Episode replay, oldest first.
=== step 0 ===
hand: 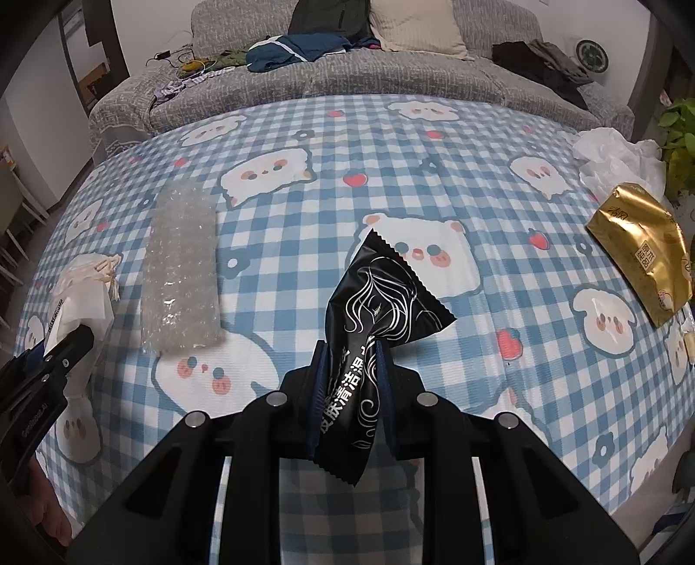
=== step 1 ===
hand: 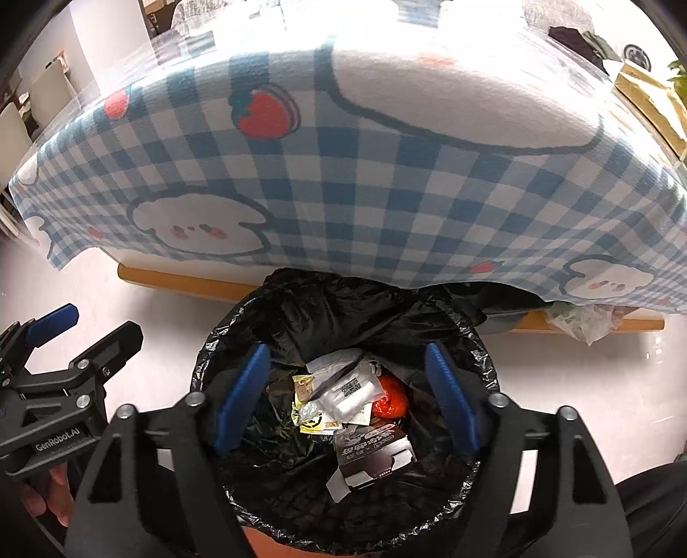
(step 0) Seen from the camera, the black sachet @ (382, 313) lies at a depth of 12 cm.
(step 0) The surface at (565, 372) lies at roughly 14 cm from the camera.
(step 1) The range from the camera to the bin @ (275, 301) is 25 cm.
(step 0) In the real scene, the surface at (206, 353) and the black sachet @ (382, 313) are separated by 12 cm, point to point.
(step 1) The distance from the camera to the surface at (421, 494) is 19 cm.
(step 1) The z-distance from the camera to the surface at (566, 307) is 28 cm.
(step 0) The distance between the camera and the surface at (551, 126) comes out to 36 cm.
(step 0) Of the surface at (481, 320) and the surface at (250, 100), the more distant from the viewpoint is the surface at (250, 100).
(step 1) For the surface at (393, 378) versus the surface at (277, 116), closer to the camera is the surface at (277, 116).
